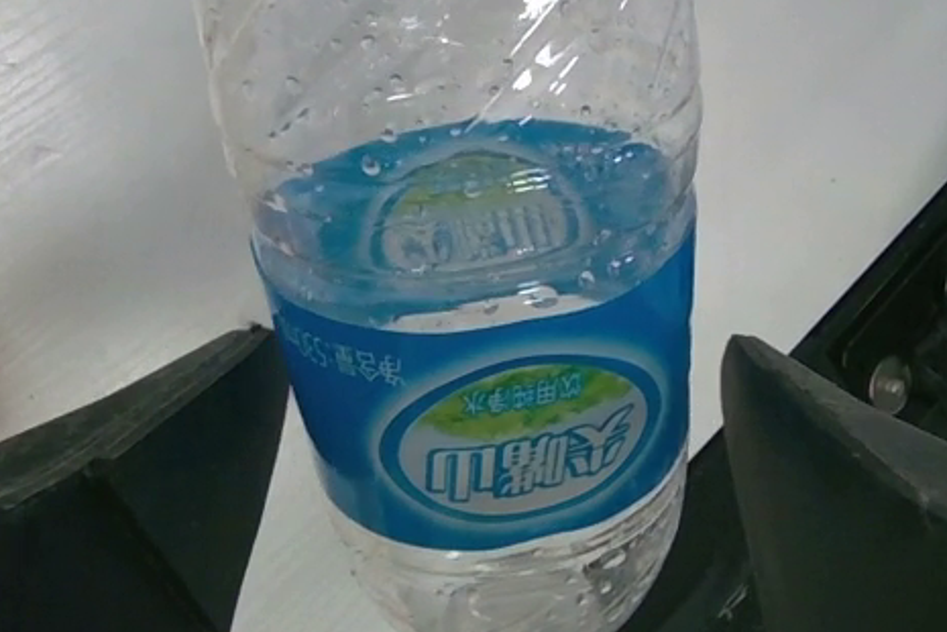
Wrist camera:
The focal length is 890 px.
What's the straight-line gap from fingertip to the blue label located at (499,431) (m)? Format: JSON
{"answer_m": 0.03}
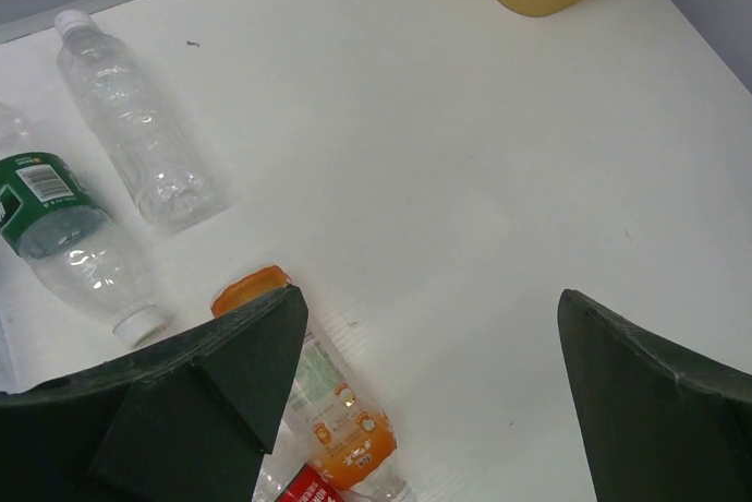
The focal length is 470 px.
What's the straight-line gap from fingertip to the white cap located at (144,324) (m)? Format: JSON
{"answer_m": 0.31}
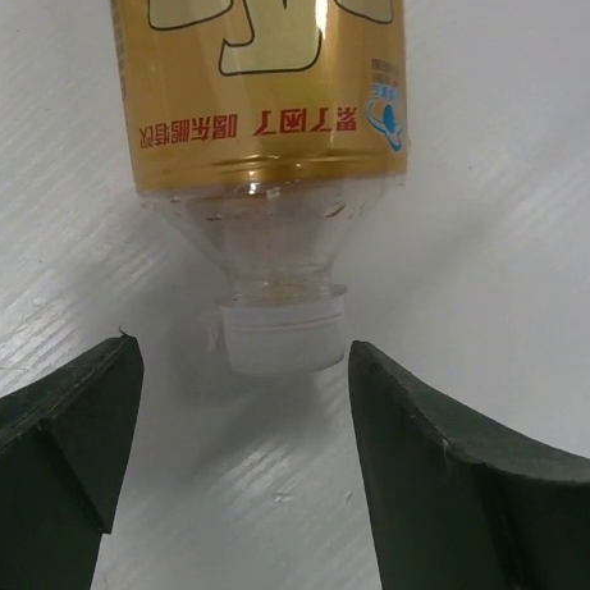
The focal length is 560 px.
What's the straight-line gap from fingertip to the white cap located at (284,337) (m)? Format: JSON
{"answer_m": 0.02}
